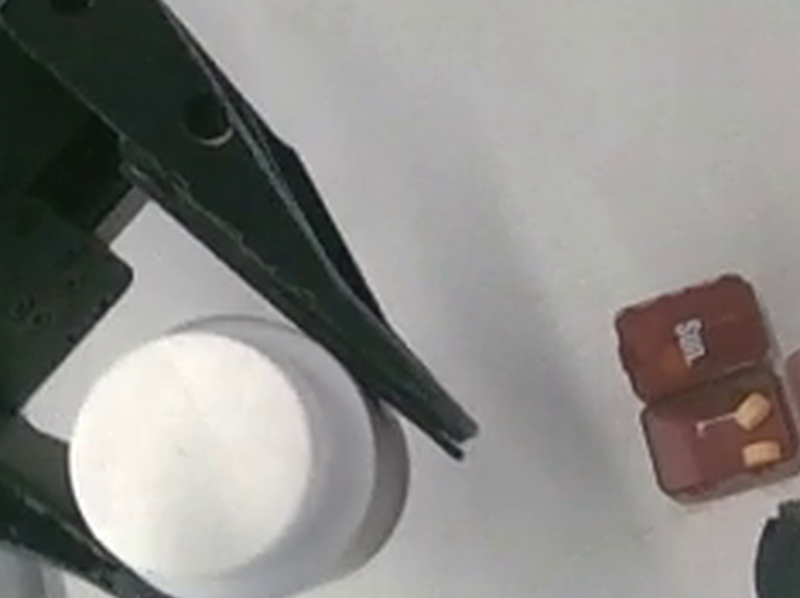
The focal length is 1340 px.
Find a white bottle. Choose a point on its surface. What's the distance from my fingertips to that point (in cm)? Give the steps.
Where the fingertips would meet: at (372, 529), depth ≈ 14.9 cm
White bottle: at (237, 473), depth ≈ 20.4 cm
Forward = object depth − fingertip depth = 20.4 − 14.9 = 5.5 cm
Right of the fingertips ≈ -2.1 cm
Down from the fingertips ≈ -0.2 cm
Distance = √(forward² + right² + down²) = √(5.5² + (-2.1)² + (-0.2)²) = 5.9 cm
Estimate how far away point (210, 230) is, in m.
0.230
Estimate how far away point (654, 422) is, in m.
0.371
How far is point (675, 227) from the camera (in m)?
0.409
